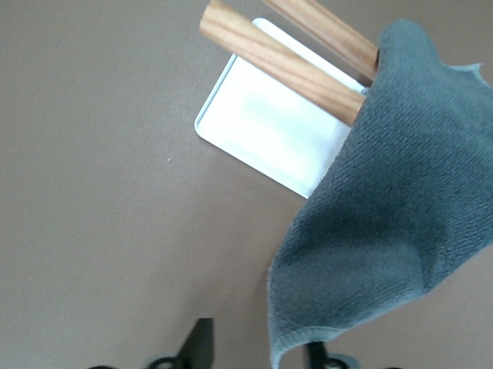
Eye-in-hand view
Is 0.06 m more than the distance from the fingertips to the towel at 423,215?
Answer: No
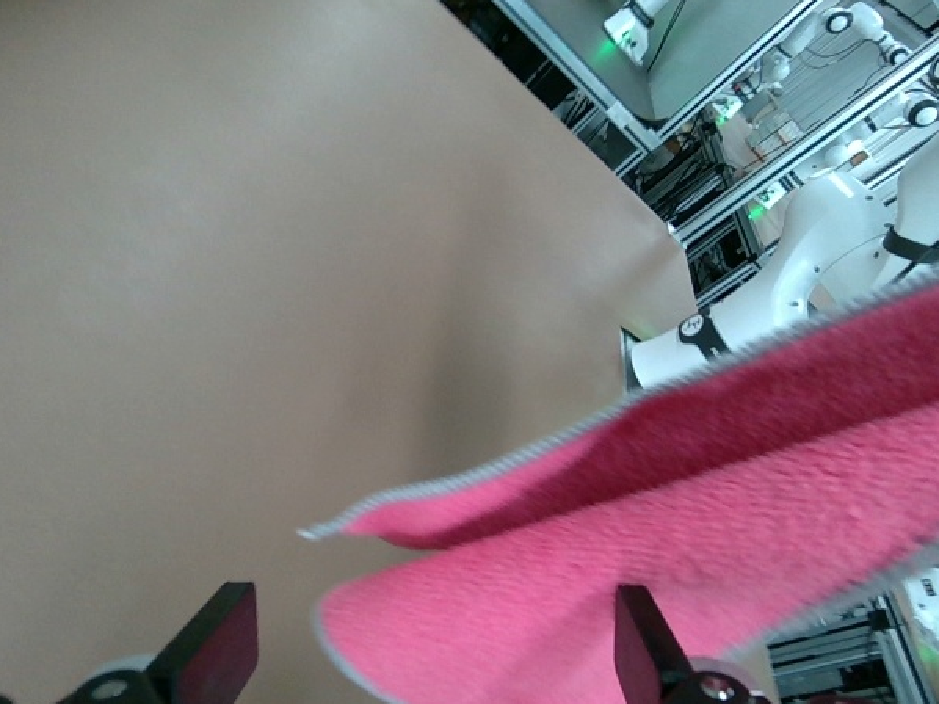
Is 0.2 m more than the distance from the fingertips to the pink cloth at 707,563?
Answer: Yes
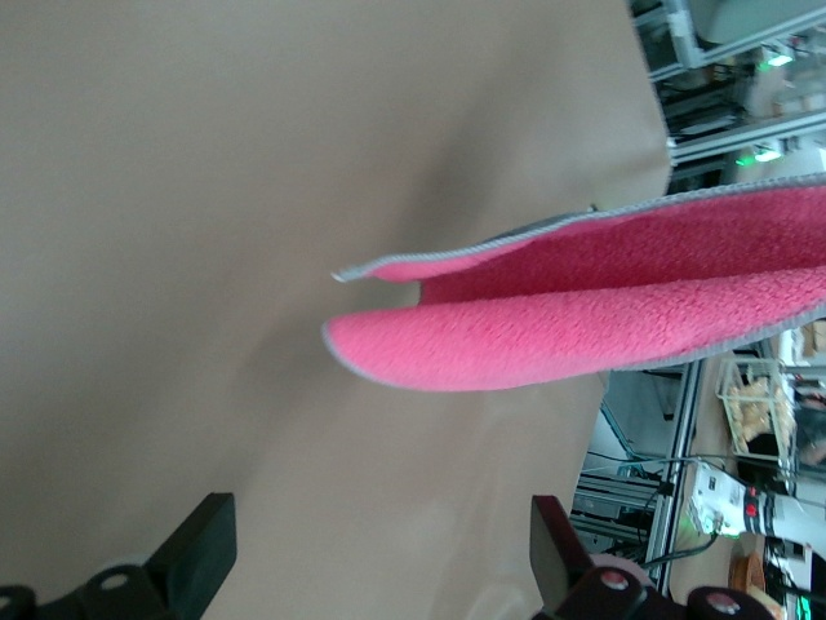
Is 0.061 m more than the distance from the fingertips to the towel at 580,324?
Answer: No
